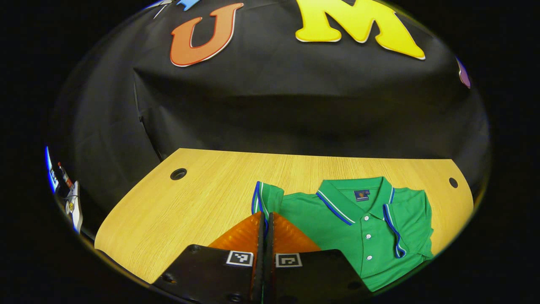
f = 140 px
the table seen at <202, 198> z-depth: 28 cm
